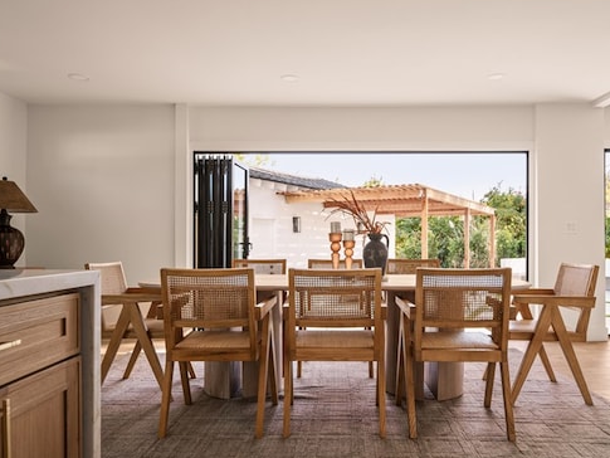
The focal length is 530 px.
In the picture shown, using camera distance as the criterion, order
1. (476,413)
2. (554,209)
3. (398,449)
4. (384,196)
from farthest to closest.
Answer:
(384,196), (554,209), (476,413), (398,449)

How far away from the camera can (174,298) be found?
2.68 meters

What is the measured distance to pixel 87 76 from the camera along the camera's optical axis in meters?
4.54

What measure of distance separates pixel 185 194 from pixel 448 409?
3.48 m

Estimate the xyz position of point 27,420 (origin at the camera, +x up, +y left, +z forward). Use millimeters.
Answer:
(-421, 610, 1218)

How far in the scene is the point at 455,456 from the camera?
2.41 m

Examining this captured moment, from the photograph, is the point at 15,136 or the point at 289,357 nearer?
the point at 289,357

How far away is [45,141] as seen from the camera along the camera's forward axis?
5.61 m

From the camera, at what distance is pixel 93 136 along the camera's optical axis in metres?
5.60

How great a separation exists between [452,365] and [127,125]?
407cm

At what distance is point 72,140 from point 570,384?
5041 mm

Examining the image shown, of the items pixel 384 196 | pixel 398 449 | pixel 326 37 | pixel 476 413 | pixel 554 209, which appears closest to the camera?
pixel 398 449

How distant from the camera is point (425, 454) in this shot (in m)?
2.43

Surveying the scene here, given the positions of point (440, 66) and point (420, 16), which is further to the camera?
point (440, 66)

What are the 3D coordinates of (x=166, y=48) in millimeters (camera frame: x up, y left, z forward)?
(1288, 984, 3839)

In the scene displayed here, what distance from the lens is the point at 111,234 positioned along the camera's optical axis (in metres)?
5.57

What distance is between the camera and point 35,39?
12.1ft

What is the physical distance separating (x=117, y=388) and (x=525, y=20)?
137 inches

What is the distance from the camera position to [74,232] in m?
5.58

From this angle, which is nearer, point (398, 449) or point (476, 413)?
point (398, 449)

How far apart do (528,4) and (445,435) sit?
241 cm

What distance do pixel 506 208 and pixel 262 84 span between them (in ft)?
21.2

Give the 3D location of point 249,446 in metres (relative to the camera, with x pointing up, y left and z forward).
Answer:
(-1.03, 0.26, 2.57)
